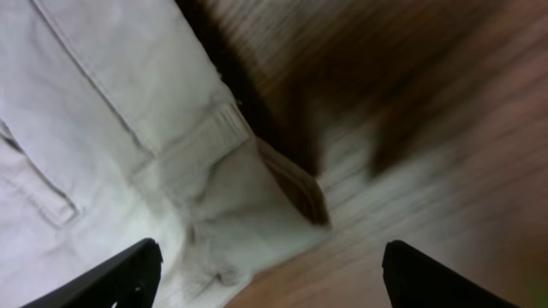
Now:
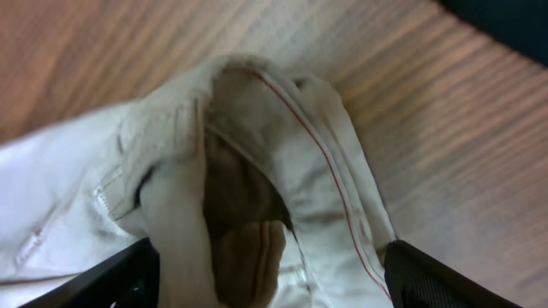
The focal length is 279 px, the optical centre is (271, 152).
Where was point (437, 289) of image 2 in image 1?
on the gripper
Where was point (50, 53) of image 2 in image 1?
out of view
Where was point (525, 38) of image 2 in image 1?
out of view
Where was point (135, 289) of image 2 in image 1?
on the gripper
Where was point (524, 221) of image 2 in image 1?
out of view
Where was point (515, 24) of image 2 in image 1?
out of view
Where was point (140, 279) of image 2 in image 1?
on the gripper
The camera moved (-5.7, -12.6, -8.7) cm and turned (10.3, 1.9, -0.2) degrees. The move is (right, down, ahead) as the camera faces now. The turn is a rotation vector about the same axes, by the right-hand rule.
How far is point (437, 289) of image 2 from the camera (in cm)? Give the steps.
Same point in image 1: it moves with the camera, so can't triangulate
Depth by eye ~ 6.6 cm
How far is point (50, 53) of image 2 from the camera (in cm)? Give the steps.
Same point in image 1: out of view, so can't triangulate
Depth by eye ~ 17.3 cm
